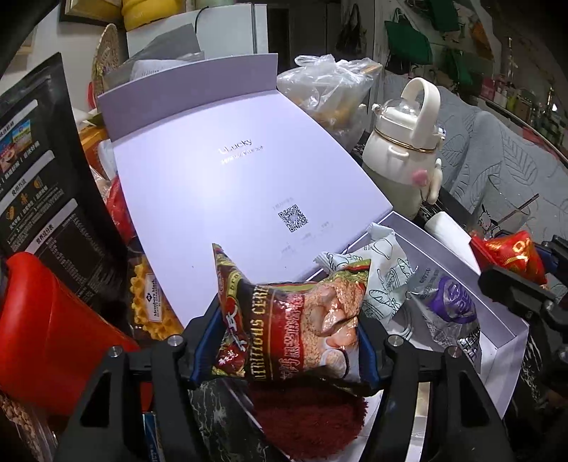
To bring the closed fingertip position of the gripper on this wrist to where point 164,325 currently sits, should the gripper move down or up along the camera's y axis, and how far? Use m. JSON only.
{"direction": "down", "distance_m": 0.035}

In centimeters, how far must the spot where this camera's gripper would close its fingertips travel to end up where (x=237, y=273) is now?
4.9

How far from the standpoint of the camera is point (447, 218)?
0.243 m

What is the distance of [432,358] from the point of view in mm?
62

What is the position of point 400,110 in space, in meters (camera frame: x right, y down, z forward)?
(0.128, -0.141, 0.180)

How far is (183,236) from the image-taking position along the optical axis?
14.5cm

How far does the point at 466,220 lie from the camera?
0.944 ft

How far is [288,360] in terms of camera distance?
0.225 ft

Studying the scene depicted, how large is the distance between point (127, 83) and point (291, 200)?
0.204 m

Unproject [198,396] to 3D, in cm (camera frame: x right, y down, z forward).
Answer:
(-7.2, 13.4, 14.2)

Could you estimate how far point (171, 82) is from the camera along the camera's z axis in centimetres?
16.1

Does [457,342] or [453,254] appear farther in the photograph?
[453,254]

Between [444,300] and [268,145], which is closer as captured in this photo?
[444,300]

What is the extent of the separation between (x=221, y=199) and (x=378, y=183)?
0.178 meters

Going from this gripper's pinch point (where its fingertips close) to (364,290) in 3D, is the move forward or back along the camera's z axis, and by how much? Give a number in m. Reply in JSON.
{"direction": "back", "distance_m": 0.036}

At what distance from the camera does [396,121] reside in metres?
0.185

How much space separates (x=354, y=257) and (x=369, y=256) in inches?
0.46

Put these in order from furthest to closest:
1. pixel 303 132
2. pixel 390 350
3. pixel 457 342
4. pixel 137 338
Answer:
pixel 303 132, pixel 137 338, pixel 457 342, pixel 390 350

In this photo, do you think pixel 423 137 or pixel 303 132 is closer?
pixel 423 137

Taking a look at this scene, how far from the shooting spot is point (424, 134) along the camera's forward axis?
168 millimetres

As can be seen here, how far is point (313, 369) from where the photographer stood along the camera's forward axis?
6.8 centimetres

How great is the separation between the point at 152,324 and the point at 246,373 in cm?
13.4

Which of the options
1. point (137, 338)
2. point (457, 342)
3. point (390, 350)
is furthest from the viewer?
point (137, 338)

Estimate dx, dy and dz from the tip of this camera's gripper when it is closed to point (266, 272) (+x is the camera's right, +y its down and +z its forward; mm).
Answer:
(-11, -12, 20)

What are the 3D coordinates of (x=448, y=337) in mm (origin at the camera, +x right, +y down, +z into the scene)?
(149, 87, 139)

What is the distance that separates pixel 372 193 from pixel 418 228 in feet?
0.203

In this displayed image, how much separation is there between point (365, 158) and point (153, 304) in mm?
271
